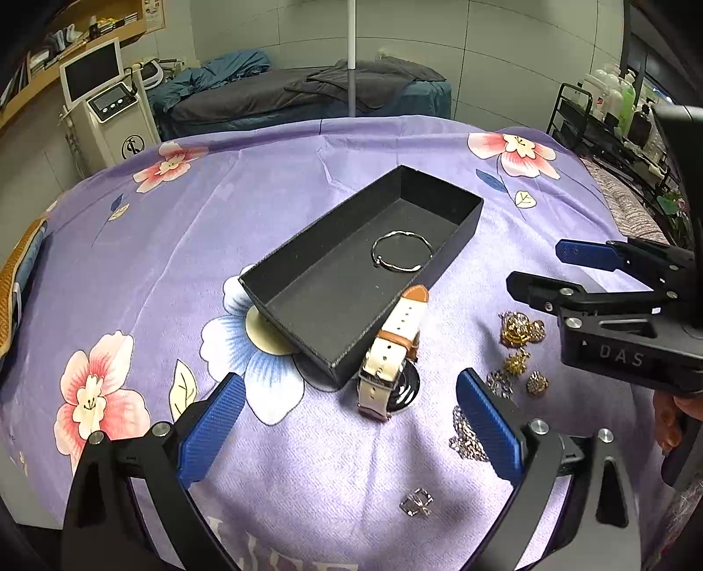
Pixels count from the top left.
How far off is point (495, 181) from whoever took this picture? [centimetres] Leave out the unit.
29.4

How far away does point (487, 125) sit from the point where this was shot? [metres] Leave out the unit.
1.014

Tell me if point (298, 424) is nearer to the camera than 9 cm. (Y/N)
N

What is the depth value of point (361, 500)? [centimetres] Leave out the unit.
12.4

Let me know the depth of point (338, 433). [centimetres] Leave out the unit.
15.2

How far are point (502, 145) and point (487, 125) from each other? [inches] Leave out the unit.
40.9

